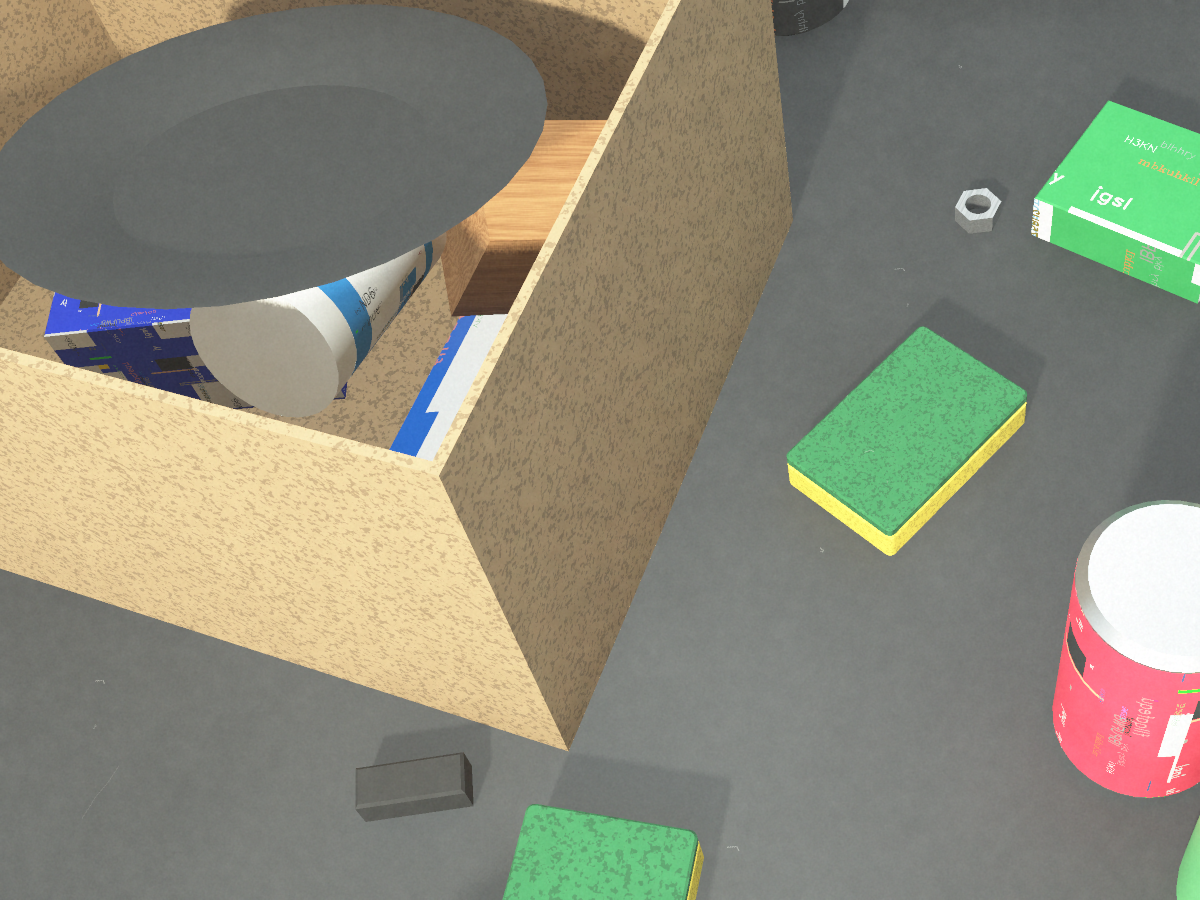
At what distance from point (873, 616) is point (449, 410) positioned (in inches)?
8.18

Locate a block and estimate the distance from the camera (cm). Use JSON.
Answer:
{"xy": [413, 787], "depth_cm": 65.9}

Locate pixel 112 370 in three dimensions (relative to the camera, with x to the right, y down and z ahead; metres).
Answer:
(-0.235, -0.038, 0.773)

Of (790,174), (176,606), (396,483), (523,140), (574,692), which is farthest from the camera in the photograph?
(790,174)

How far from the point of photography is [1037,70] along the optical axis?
839 millimetres

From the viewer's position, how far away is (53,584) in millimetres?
763

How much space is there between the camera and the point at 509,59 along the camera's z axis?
675 millimetres

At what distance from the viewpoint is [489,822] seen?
2.177ft

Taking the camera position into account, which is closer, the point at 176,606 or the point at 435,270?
the point at 176,606

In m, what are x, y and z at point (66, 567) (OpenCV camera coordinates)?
(-0.243, 0.054, 0.731)

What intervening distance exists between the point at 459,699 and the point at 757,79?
0.30m

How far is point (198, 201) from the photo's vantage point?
64.3 cm

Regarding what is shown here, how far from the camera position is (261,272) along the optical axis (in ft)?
1.92

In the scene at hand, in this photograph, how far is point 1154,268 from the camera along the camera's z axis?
0.74 m

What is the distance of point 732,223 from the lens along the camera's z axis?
28.21 inches

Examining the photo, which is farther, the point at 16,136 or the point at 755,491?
the point at 755,491

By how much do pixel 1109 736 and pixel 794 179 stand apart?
13.89 inches

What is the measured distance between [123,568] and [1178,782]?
443 mm

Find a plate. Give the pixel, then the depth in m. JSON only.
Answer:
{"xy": [266, 156], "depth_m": 0.664}
